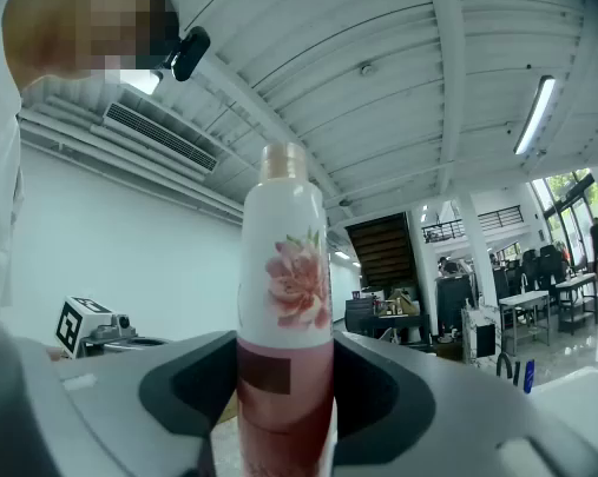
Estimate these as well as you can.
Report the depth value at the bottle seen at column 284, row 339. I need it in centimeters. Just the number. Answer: 7.5
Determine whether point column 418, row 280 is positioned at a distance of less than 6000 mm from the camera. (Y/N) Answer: Y
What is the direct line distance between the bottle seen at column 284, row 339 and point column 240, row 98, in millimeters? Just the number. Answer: 1668
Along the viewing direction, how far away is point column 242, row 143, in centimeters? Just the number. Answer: 180.2
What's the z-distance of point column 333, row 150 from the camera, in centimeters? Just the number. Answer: 203.1
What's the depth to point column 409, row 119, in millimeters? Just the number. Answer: 1566
